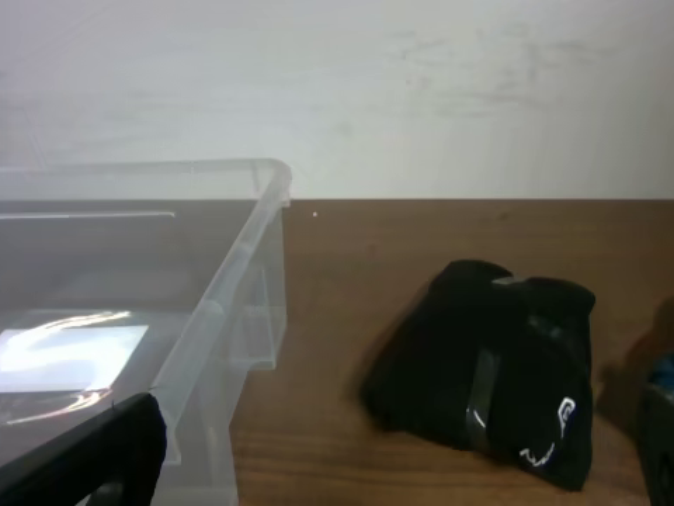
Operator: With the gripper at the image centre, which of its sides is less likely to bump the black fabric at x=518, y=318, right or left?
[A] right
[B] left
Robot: B
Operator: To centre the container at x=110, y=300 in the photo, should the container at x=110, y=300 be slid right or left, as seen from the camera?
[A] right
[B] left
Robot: A
